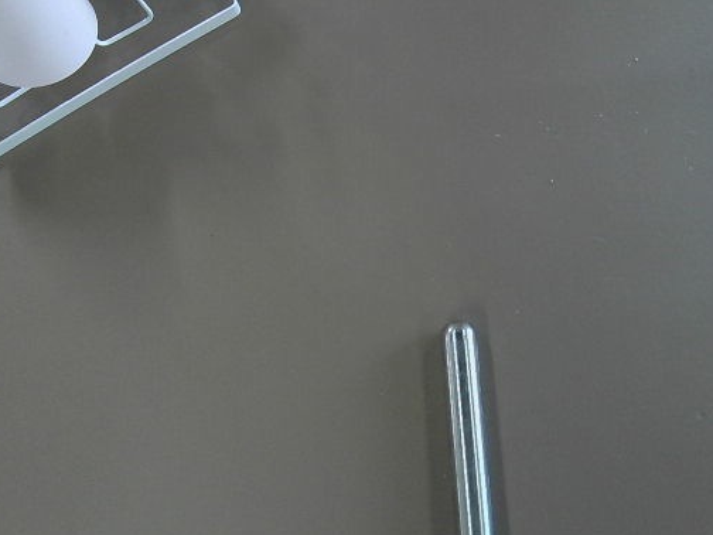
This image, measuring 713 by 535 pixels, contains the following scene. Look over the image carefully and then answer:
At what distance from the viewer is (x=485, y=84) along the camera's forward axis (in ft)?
1.538

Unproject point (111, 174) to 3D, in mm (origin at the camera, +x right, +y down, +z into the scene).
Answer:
(-176, -67, 474)

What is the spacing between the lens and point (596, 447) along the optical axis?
1.469ft

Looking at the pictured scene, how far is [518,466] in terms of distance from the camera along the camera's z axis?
0.449m

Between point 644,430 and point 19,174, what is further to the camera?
point 19,174

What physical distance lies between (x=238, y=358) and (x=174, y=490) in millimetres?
99

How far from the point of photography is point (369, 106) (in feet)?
1.544

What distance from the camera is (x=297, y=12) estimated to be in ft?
1.567

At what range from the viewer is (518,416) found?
45.1cm

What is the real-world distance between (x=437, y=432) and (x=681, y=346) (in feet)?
0.583

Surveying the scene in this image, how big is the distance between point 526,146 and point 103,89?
0.307 meters

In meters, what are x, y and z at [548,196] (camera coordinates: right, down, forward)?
(0.135, -0.050, 0.461)

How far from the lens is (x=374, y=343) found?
0.458 meters

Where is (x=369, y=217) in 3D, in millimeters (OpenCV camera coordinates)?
(10, -36, 465)

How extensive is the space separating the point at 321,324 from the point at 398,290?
5.8 centimetres

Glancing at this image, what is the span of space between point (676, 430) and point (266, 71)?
1.250 feet

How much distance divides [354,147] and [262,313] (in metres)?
0.134

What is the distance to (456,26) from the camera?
0.473 m

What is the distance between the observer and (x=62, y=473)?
0.460 m
